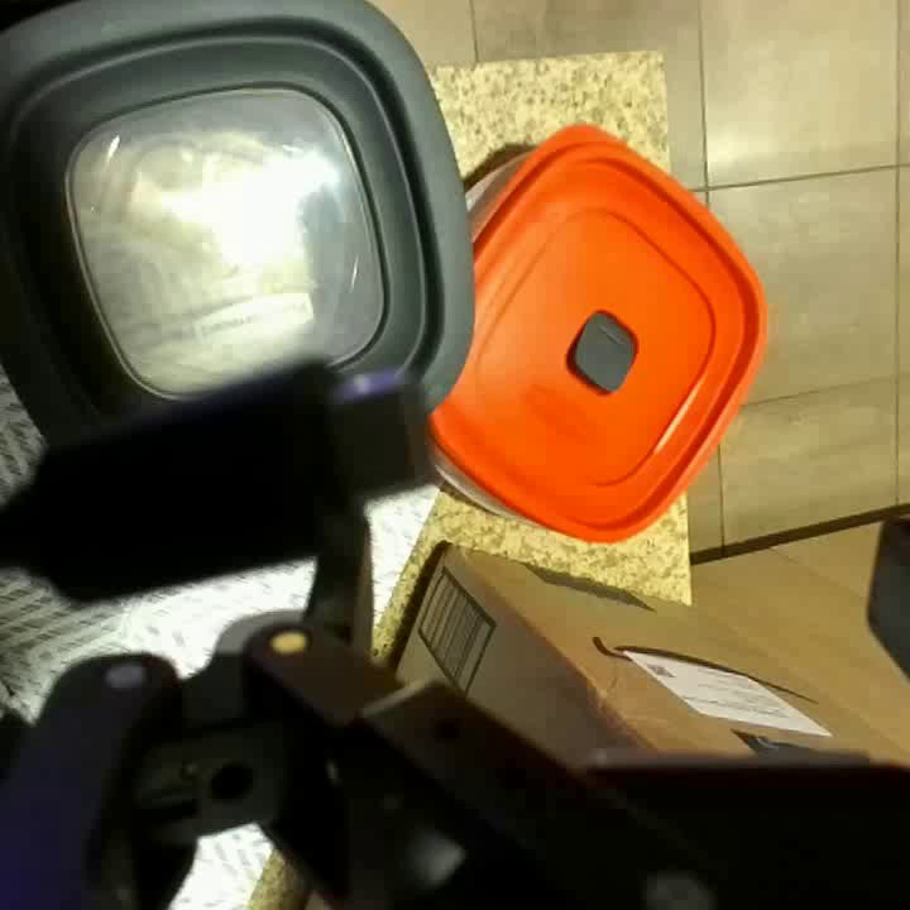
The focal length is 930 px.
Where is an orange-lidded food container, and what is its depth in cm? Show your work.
Position in the image: (582, 418)
Endpoints: (535, 521), (659, 169)
Apparent size = √((659 − 535)² + (521 − 169)²) = 373 px
True size ≈ 16.7 cm
Depth = focal length × true size ÷ apparent size = 930 × 16.7 ÷ 373 = 41.6 cm
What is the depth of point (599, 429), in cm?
43.5
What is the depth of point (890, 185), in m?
1.51
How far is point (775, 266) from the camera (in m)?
1.48
